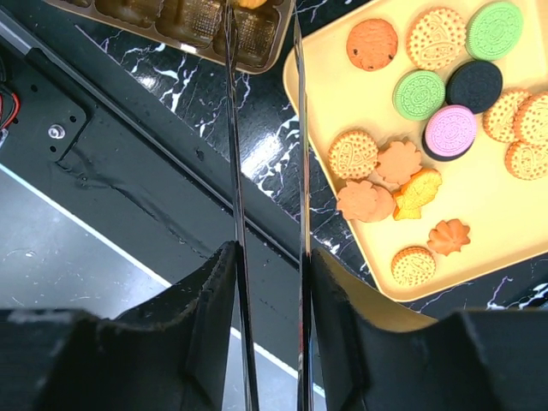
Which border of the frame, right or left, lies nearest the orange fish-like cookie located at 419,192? Right
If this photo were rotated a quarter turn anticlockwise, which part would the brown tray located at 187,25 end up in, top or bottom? Bottom
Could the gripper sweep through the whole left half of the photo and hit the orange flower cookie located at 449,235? No
